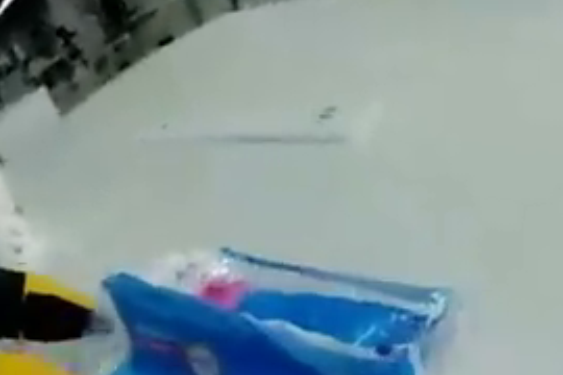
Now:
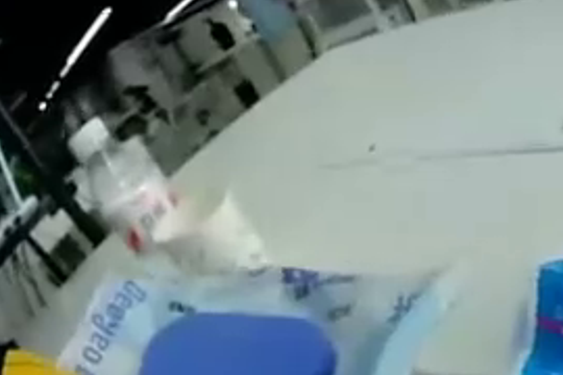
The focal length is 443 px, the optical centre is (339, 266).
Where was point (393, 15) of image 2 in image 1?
out of view
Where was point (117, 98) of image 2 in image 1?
[48, 43]
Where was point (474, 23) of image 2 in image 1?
[345, 2]
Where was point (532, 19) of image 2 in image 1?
[398, 1]
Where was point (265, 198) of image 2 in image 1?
[77, 171]
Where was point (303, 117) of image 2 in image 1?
[151, 88]
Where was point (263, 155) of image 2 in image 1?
[103, 124]
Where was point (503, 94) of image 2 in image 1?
[304, 78]
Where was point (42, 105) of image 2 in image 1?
out of view
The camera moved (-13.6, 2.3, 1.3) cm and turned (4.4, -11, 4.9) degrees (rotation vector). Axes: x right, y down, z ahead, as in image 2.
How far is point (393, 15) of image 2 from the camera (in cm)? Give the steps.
Same point in image 1: out of view, so can't triangulate
Depth: about 281.4 cm
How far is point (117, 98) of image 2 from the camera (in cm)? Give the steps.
Same point in image 1: (48, 43)
Lens distortion: too large to triangulate
Depth: about 436.0 cm
